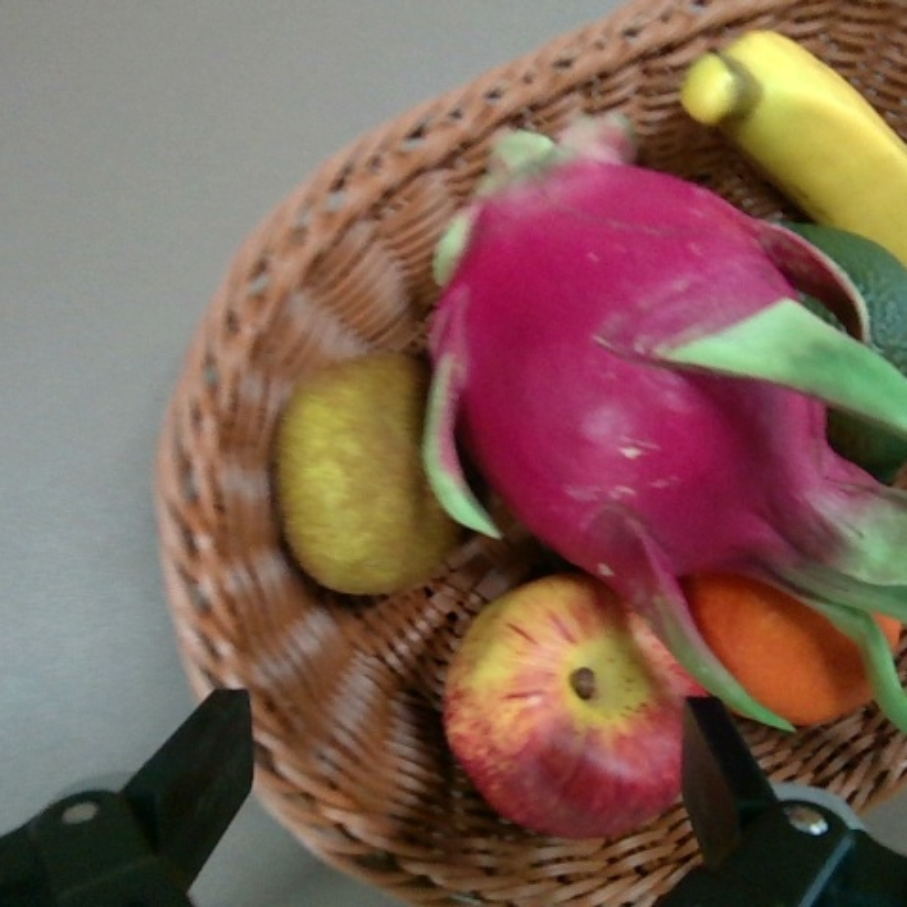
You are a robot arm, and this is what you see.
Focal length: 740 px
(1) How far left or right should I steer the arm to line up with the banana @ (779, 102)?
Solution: Right by 0.087 metres.
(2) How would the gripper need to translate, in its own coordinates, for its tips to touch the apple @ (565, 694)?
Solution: Right by 0.023 metres, up by 0.001 metres, forward by 0.022 metres.
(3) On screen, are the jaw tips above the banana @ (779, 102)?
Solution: No.
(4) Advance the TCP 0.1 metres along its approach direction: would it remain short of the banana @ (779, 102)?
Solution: No.
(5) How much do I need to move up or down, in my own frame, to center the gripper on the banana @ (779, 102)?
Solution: Up by 0.161 metres.
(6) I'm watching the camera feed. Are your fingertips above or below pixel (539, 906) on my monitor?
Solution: Above.
